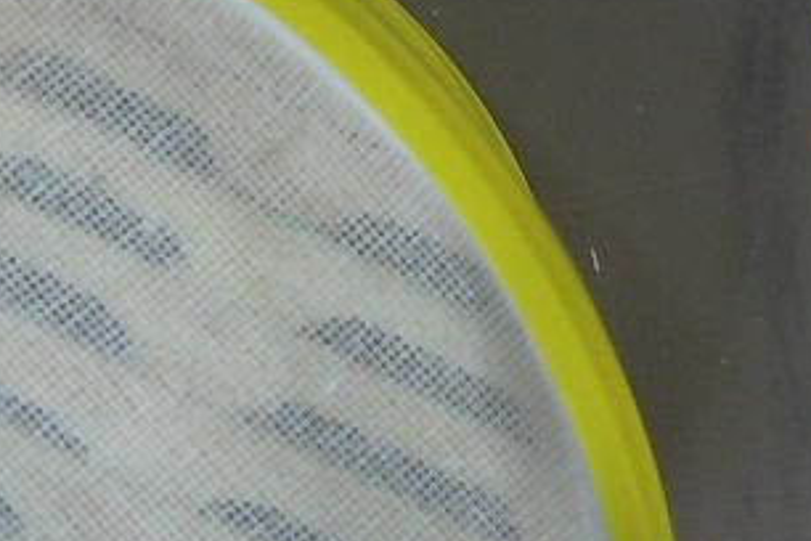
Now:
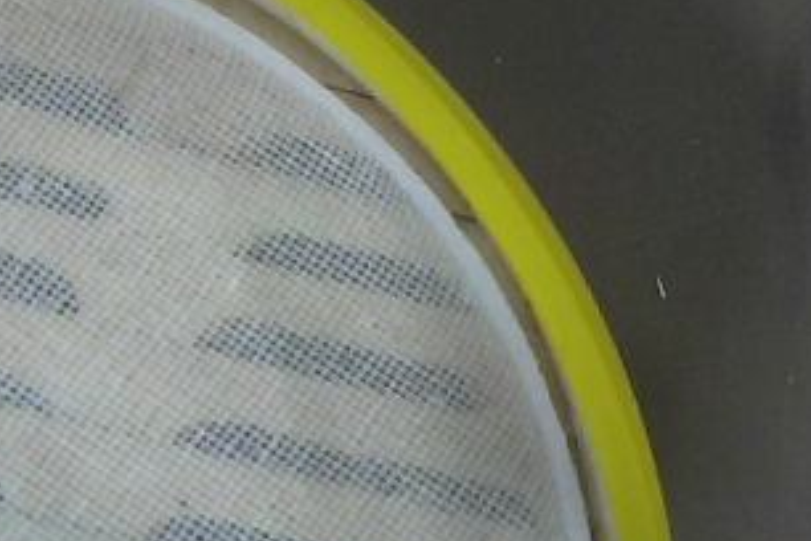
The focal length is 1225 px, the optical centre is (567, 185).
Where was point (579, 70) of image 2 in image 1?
[521, 26]
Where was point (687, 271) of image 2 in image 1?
[624, 244]
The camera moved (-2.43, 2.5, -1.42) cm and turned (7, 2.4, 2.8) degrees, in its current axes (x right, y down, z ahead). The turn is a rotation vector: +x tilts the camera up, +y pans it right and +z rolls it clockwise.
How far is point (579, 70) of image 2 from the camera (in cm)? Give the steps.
Same point in image 1: (521, 26)
Lens distortion: small
Without the rotation = (521, 26) rotated by (-7, -2.4, -2.8) degrees = (466, 180)
Shift in x = 466 - 579 = -113 px
Pixels from centre = 466 - 567 = -101 px
Depth = (focal length * move right - pixels from centre * move ahead) / shift = (1225 * (-2.43) - (-101) * (-1.42)) / (-113) = (-2976.75 - 143.42) / (-113) = -3120.17 / (-113) = 27.6 cm
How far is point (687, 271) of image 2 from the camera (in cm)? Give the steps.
Same point in image 1: (624, 244)
Lens distortion: small
Without the rotation = (624, 244) rotated by (-7, -2.4, -2.8) degrees = (580, 394)
Shift in y = 394 - 271 = 123 px
Pixels from centre = 394 - 185 = 209 px
Depth = (focal length * move down - pixels from centre * move ahead) / shift = (1225 * 2.5 - 209 * (-1.42)) / 123 = (3062.5 - (-296.78)) / 123 = 3359.28 / 123 = 27.3 cm
